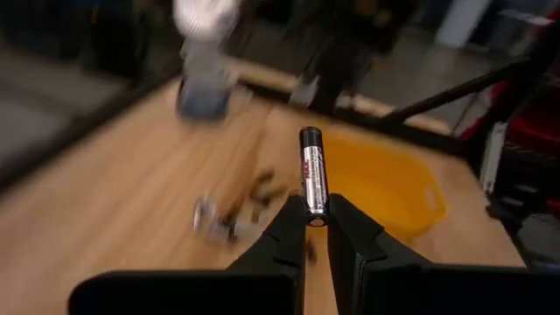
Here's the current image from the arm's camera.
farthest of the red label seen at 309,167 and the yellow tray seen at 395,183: yellow tray
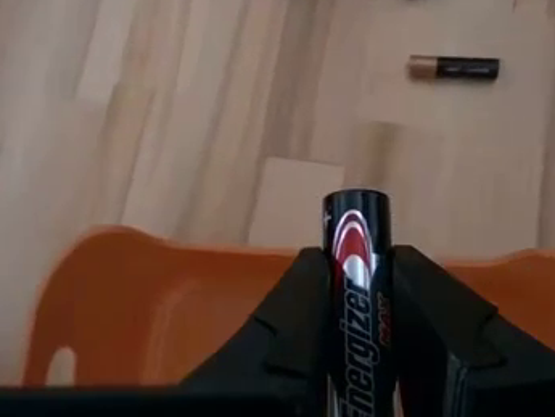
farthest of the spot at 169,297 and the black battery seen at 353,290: spot at 169,297
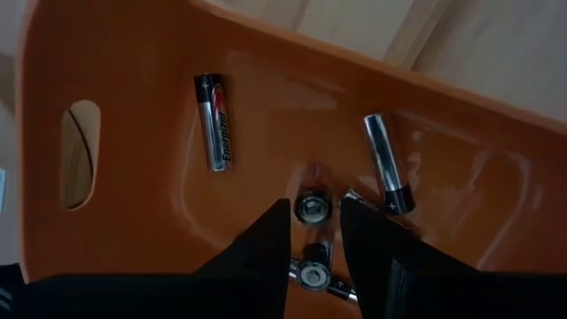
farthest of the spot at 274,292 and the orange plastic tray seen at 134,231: orange plastic tray seen at 134,231
